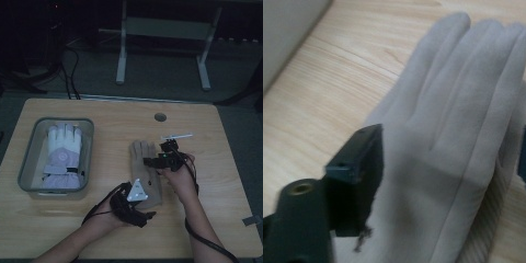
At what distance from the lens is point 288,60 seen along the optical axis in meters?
0.248

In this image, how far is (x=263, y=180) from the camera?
204 millimetres

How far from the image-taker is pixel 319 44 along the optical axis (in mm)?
243

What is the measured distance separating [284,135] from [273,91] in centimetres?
5.3

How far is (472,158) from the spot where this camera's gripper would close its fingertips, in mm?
14

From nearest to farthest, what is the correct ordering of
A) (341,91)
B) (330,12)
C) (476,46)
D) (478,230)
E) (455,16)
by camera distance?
1. (478,230)
2. (476,46)
3. (455,16)
4. (341,91)
5. (330,12)

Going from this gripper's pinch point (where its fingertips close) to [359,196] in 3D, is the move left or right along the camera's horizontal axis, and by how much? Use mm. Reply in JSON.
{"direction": "left", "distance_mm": 35}

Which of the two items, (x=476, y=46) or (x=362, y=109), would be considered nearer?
(x=476, y=46)

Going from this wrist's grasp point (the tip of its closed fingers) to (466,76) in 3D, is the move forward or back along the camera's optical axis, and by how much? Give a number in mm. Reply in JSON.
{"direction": "forward", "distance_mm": 29}

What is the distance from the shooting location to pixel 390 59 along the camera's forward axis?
0.201 metres

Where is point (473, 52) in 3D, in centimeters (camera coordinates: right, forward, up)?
(5.0, 14.5, 5.0)

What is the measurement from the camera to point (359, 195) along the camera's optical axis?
75 mm

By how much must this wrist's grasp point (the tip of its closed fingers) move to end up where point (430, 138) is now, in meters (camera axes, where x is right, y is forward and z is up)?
(-0.004, 0.025, 0.002)

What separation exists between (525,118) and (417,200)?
0.082m

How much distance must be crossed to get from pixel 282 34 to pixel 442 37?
0.496ft

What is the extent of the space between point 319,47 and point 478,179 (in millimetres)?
203

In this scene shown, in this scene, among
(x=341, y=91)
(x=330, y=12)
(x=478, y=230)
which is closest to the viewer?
(x=478, y=230)

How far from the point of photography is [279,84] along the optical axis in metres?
0.242

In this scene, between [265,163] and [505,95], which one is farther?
[265,163]

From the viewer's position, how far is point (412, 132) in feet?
0.475

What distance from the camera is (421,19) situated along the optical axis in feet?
0.676

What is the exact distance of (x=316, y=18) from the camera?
9.96 inches

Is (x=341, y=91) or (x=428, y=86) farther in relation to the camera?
(x=341, y=91)

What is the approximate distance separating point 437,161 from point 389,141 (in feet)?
0.133

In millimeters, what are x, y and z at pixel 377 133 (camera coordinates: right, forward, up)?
(-6, 96, -1)

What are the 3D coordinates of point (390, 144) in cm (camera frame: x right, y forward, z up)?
(-0.2, 15.0, -0.8)

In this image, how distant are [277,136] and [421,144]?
0.139m
